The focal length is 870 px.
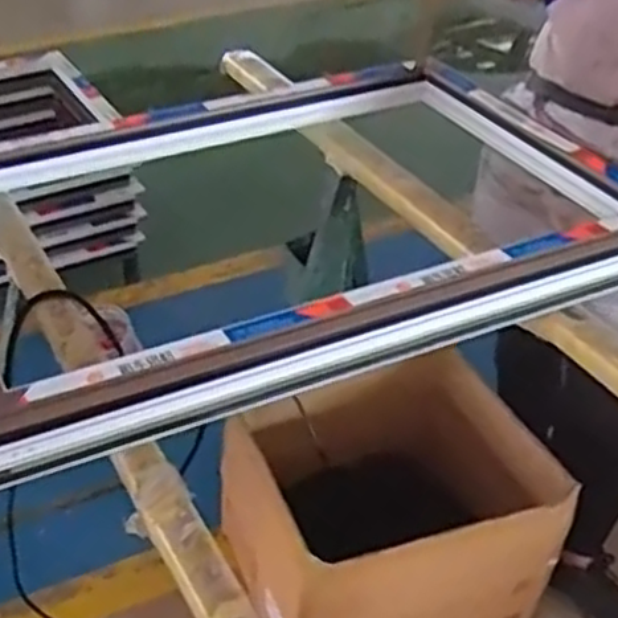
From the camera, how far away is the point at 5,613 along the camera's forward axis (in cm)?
166.9

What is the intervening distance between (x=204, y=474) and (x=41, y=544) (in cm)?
34.5

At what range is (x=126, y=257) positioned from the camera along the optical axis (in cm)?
249.4

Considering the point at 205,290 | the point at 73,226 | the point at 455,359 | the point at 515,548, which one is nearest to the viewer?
the point at 515,548

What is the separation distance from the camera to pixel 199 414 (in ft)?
3.166

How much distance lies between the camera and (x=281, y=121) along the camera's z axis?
5.075 feet

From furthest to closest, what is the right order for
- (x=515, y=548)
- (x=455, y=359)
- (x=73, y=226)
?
(x=73, y=226) → (x=455, y=359) → (x=515, y=548)

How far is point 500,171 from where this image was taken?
162.2cm

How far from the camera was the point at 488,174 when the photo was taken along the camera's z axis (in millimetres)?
1640

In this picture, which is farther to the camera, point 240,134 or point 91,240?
point 91,240

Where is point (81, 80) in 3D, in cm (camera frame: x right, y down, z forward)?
(-67.7, -68.0, 258.0)

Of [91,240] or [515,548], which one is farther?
[91,240]

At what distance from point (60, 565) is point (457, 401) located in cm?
84.1

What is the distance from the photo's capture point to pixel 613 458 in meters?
1.743

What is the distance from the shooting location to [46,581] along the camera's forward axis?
1.688m

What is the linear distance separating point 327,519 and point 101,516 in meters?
0.438

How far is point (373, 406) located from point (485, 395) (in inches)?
8.16

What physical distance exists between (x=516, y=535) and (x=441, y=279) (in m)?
0.639

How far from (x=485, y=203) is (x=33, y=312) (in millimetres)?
911

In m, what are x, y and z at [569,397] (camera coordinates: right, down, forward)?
(0.496, 0.173, 1.755)

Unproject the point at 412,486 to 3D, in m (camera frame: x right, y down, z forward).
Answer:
(0.188, 0.329, 1.639)

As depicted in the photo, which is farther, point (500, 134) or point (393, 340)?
point (500, 134)

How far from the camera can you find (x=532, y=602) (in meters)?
1.700
